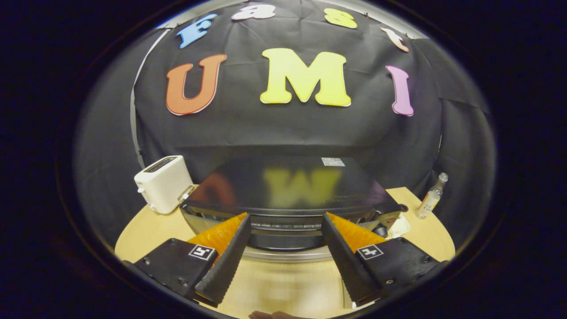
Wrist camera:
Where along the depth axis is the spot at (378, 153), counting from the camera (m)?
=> 0.538
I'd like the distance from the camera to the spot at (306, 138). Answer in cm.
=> 51.0
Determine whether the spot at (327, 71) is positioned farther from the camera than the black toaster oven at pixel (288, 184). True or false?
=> true
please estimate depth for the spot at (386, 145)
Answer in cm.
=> 52.4
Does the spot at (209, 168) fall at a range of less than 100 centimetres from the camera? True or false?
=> true
